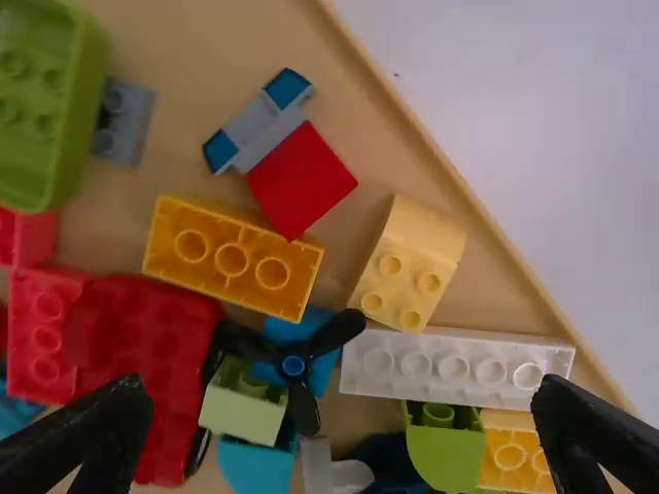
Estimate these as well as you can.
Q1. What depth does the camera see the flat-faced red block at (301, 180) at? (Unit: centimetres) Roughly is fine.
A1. 14

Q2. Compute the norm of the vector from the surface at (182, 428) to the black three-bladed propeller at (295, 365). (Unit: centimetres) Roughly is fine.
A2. 5

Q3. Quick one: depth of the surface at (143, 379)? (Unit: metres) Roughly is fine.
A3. 0.16

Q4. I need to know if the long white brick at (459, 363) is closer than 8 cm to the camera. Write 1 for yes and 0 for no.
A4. 0

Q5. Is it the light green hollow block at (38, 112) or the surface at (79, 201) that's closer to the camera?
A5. light green hollow block at (38, 112)

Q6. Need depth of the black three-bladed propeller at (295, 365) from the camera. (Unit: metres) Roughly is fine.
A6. 0.16

